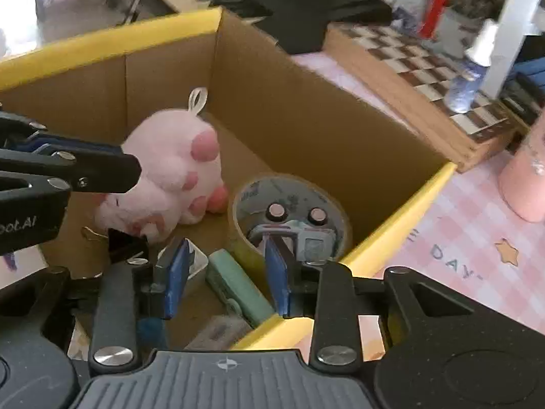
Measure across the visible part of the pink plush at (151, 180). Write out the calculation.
Physical span ≈ 9.4 cm
Endpoints: (97, 210), (219, 143)
Span in the image = √((219 - 97)² + (210 - 143)²) = 139 px
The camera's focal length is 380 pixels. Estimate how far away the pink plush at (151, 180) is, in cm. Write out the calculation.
Depth = focal length × physical span / span in the image = 380 × 9.4 / 139 = 25.7 cm
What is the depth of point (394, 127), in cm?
22.7
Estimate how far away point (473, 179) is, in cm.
37.8
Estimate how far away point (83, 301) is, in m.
0.081
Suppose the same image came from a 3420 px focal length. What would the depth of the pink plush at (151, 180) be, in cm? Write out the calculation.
Depth = focal length × physical span / span in the image = 3420 × 9.4 / 139 = 231.3 cm
